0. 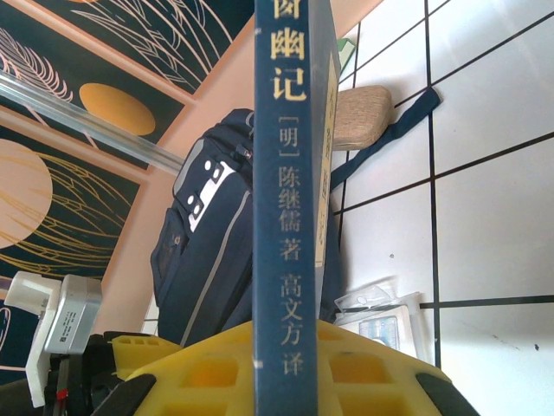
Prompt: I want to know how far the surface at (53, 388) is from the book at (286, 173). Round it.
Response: roughly 26 centimeters

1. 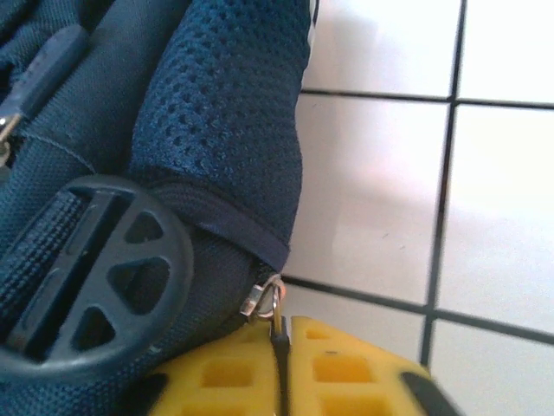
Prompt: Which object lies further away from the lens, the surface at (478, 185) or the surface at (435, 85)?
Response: the surface at (435, 85)

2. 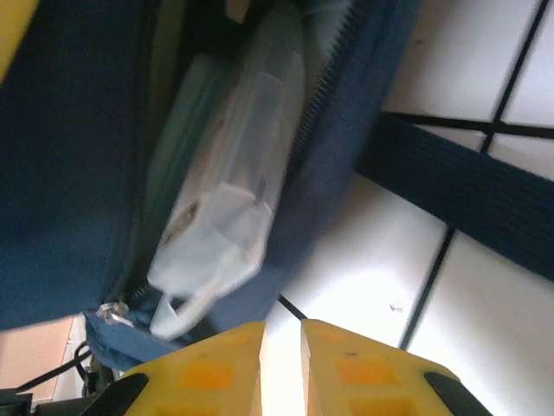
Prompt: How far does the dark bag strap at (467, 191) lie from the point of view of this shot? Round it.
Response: roughly 11 centimeters

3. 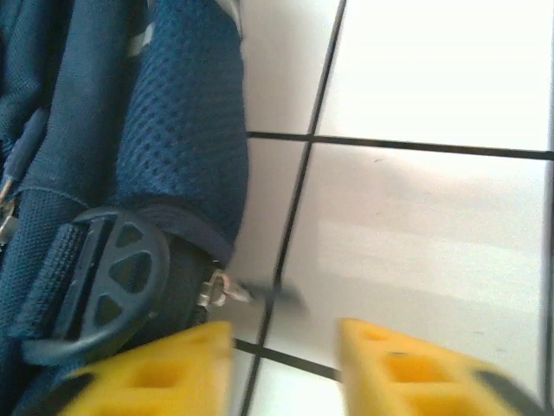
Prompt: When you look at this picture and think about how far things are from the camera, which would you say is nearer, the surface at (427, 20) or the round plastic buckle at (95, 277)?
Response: the round plastic buckle at (95, 277)

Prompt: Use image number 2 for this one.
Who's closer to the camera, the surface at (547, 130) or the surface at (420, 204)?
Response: the surface at (547, 130)

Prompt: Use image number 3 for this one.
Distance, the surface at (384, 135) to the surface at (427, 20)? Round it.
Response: roughly 7 centimeters

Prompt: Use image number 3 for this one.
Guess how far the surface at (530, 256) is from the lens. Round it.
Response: roughly 12 centimeters

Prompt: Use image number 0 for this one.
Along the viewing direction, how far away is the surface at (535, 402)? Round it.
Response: roughly 17 centimeters

